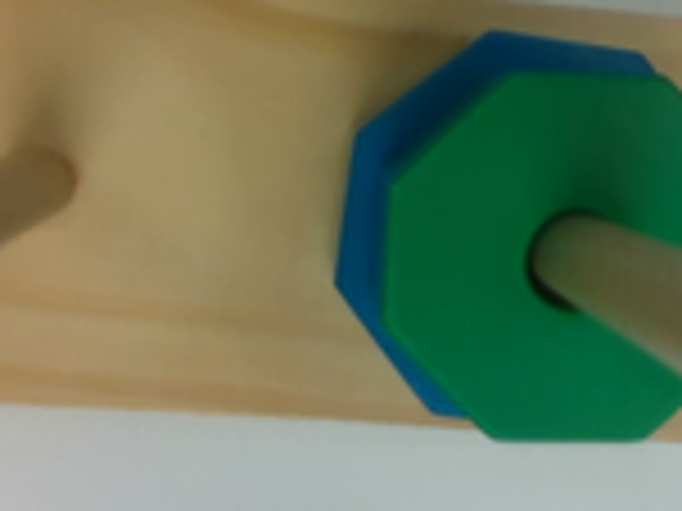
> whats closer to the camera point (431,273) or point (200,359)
point (431,273)
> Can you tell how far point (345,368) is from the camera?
11.6 inches
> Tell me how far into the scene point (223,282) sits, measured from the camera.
11.5 inches
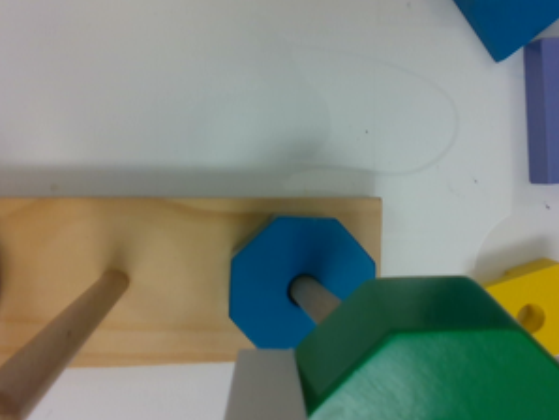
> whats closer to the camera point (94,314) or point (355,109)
point (94,314)
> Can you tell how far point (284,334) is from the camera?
11.4 inches
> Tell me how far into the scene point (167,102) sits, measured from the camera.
12.4 inches
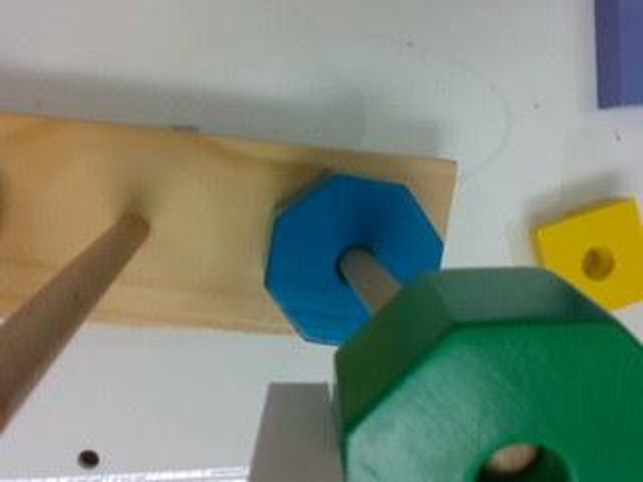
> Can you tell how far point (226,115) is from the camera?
11.6 inches
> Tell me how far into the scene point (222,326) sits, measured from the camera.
11.5 inches
